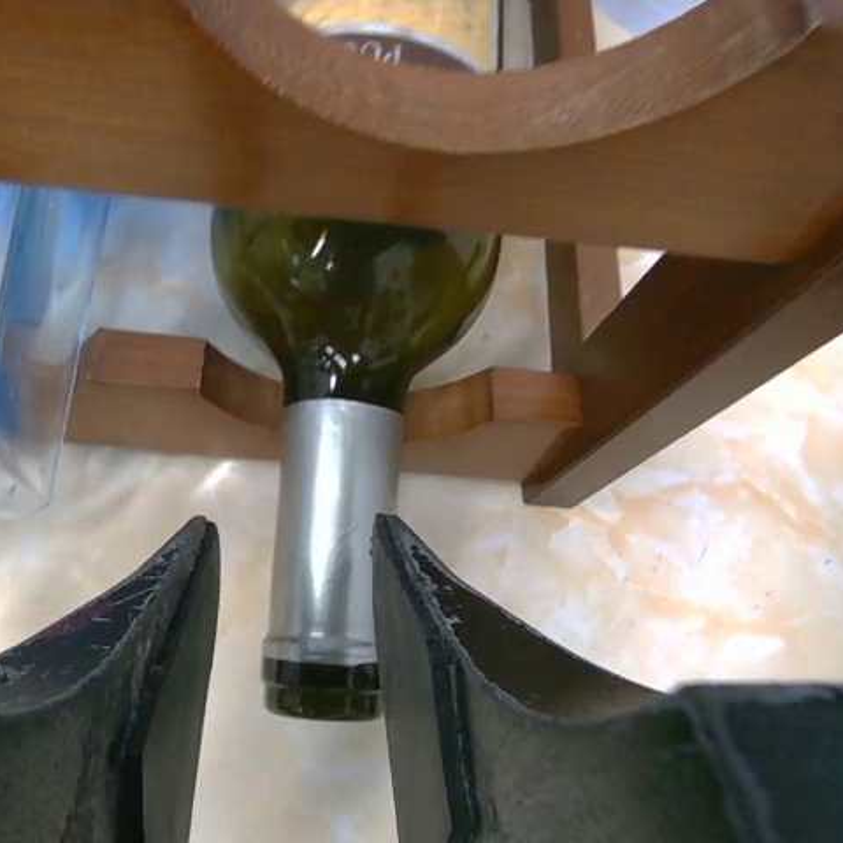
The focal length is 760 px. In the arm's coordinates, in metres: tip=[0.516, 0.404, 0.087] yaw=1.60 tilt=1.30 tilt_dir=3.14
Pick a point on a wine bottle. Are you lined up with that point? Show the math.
Wine bottle: pixel (360, 294)
Going straight down, the gripper lands at: (288, 556)
Gap right in the image ≈ 0.014 m
Gap up in the image ≈ 0.054 m
Image right, in the arm's axes = (cos(yaw), sin(yaw)) = (cos(1.60), sin(1.60)) = (-0.029, 1.000)
Image up, in the arm's axes = (-sin(yaw), cos(yaw)) = (-1.000, -0.029)
Move = gap right × image right + gap up × image up = 0.014 × (-0.029, 1.000) + 0.054 × (-1.000, -0.029) = (-0.054, 0.012) m
Target = tip + move = (0.516, 0.404) + (-0.054, 0.012) = (0.462, 0.416) m
Distance to move = √((-0.054)² + 0.012²) = 0.055 m
Lined up (within 0.02 m)? 0.055 ≥ 0.02, so no
